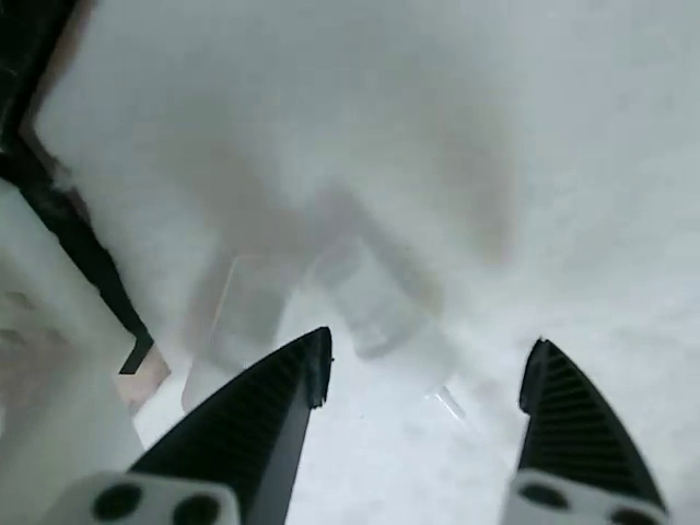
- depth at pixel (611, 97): 12.1 centimetres
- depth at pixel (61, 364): 11.5 centimetres
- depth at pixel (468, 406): 15.8 centimetres
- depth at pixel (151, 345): 13.9 centimetres
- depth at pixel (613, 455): 8.5 centimetres
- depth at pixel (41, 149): 11.4 centimetres
